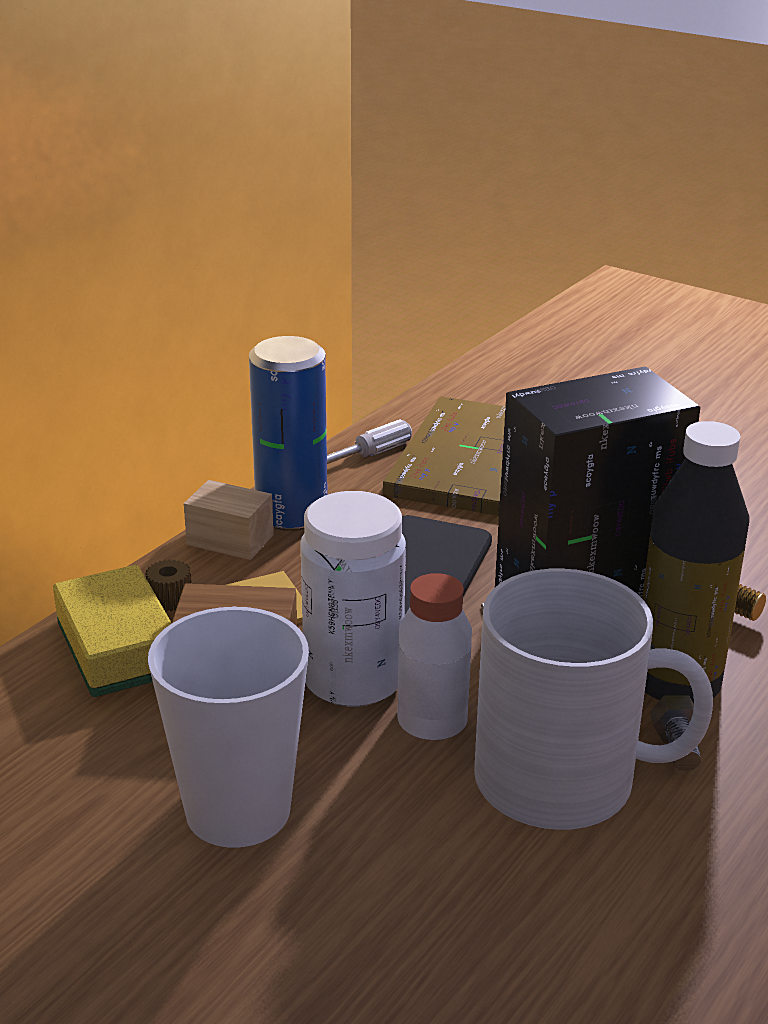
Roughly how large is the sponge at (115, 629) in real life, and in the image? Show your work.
Real size ≈ 6.6 cm
Edges: (67, 642), (166, 616)
Size in pixels = √((166 - 67)² + (642 - 616)²) = 102 px
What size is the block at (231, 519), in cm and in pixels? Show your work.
Real size ≈ 6.5 cm
Edges: (184, 509), (272, 529)
Size in pixels = √((272 - 184)² + (529 - 509)²) = 90 px
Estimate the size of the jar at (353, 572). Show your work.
Real size ≈ 12.9 cm
Edges: (353, 491), (353, 706)
Size in pixels = 706 - 491 = 215 px
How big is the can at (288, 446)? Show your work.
Real size ≈ 14.0 cm
Edges: (287, 336), (289, 530)
Size in pixels = √((289 - 287)² + (530 - 336)²) = 194 px
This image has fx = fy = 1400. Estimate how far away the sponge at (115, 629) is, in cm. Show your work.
Depth = focal length × real size / size in pixels = 1400 × 6.6 / 102 = 90.6 cm
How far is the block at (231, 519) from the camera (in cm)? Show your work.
Depth = focal length × real size / size in pixels = 1400 × 6.5 / 90 = 101.1 cm
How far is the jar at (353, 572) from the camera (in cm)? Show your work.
Depth = focal length × real size / size in pixels = 1400 × 12.9 / 215 = 84.0 cm
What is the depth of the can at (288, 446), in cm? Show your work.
Depth = focal length × real size / size in pixels = 1400 × 14.0 / 194 = 101.0 cm
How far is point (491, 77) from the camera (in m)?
4.700
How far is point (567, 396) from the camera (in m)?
0.826
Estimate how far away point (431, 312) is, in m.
2.982
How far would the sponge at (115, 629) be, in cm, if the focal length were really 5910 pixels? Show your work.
Depth = focal length × real size / size in pixels = 5910 × 6.6 / 102 = 382.4 cm
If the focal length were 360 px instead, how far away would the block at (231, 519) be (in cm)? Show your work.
Depth = focal length × real size / size in pixels = 360 × 6.5 / 90 = 26.0 cm
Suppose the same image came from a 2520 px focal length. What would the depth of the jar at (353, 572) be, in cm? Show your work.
Depth = focal length × real size / size in pixels = 2520 × 12.9 / 215 = 151.2 cm
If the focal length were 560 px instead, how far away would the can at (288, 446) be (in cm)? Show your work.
Depth = focal length × real size / size in pixels = 560 × 14.0 / 194 = 40.4 cm
